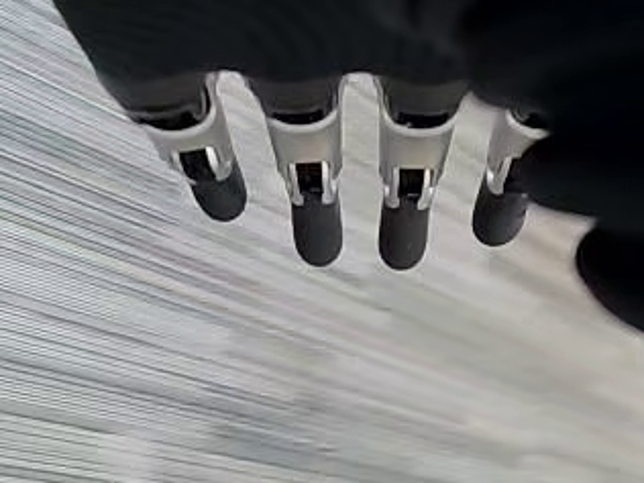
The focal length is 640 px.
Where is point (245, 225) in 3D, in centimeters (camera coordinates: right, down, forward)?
(-7.3, -1.4, 63.9)

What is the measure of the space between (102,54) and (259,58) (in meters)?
0.024

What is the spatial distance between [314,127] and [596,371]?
37.28 inches

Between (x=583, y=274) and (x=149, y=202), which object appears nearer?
(x=583, y=274)

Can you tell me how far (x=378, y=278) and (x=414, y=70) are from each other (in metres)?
0.645

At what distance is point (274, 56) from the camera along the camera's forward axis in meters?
0.089

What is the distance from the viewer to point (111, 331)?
1.779 feet

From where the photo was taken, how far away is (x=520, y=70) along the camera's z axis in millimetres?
63

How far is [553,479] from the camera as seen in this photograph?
84.7 cm

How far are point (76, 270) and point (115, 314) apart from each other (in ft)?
0.154

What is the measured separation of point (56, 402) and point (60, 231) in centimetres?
13.6

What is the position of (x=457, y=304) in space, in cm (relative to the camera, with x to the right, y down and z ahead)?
(17.4, 8.1, 79.5)

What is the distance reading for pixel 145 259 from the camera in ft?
1.876

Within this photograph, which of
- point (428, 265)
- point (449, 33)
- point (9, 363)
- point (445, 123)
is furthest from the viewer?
point (428, 265)

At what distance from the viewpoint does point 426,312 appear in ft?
2.497

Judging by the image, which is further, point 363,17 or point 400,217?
point 400,217

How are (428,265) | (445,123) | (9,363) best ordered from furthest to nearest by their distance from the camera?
(428,265) > (9,363) > (445,123)

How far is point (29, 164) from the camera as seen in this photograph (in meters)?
0.530

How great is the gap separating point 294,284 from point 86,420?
23.8 centimetres

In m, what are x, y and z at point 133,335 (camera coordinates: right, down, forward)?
(-0.160, 0.082, 0.552)

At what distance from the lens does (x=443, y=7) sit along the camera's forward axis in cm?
6.5

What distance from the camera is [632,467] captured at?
97.3 centimetres
